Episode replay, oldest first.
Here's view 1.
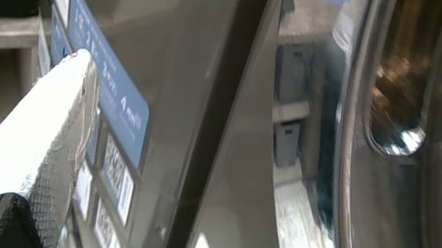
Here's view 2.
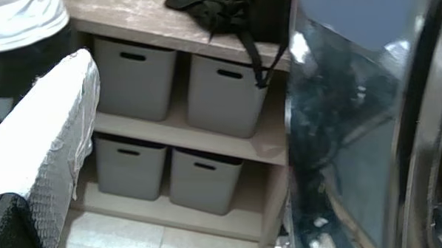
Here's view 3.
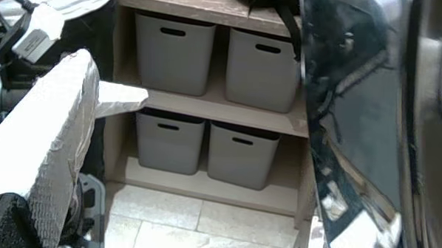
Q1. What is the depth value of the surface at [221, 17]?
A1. about 122.1 centimeters

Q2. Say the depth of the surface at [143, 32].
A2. about 137.8 centimeters

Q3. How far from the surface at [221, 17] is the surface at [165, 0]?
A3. about 15.3 centimeters

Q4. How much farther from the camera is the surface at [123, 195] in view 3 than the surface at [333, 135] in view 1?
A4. 164.3 centimeters

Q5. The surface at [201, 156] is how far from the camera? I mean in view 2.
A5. about 165.1 centimeters

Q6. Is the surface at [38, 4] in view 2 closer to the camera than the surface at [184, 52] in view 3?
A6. yes

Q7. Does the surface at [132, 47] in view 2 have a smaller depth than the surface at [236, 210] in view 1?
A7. no

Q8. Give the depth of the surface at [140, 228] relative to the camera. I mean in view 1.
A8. about 59.7 centimeters

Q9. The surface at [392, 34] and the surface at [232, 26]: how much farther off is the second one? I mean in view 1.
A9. about 23.7 centimeters

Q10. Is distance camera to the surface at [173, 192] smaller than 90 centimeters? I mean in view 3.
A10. no

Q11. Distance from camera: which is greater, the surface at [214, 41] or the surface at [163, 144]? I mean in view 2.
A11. the surface at [163, 144]

